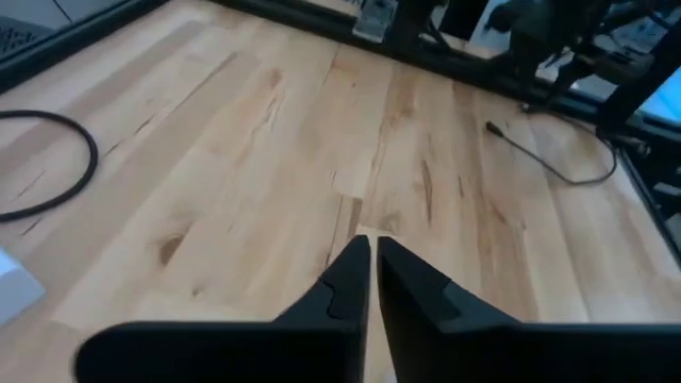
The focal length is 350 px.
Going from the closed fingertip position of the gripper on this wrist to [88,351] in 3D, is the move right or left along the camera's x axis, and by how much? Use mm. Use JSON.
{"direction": "left", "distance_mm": 36}

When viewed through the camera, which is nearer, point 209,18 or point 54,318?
point 54,318

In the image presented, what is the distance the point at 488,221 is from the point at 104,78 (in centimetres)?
44.2

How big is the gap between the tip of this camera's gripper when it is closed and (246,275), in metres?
0.180

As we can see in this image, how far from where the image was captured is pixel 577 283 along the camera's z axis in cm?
33.2

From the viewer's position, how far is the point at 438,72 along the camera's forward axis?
0.557 m

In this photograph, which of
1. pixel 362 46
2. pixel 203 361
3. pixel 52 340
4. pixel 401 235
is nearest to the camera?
pixel 203 361

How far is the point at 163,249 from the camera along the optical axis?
261 millimetres

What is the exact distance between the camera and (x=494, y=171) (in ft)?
1.380

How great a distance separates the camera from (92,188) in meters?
0.280

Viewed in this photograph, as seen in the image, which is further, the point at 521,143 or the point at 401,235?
the point at 521,143

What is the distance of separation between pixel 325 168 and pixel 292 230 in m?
0.087

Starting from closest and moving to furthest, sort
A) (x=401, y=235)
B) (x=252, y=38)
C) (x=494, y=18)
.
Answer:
1. (x=401, y=235)
2. (x=494, y=18)
3. (x=252, y=38)

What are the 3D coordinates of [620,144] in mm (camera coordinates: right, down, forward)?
(445, -81, 547)

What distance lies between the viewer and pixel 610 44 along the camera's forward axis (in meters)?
0.384

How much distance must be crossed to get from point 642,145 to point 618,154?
0.280 feet

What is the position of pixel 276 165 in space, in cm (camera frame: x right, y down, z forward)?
(-6.7, -2.9, 34.4)

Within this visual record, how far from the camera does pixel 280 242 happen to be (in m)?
0.288

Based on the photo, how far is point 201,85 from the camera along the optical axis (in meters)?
0.401

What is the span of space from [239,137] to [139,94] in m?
0.121

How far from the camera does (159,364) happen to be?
0.035 metres

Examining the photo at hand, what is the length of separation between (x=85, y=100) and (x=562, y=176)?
56.2 centimetres

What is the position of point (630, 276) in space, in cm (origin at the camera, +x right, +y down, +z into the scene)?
(30.0, 8.5, 35.6)

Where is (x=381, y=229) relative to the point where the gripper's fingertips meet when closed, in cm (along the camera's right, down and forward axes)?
(2.5, 1.3, 21.2)

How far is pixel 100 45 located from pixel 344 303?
49.4cm

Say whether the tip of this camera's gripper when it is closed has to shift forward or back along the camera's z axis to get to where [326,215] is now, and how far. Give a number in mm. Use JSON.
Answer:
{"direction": "forward", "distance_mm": 208}

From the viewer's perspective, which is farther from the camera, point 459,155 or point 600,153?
point 600,153
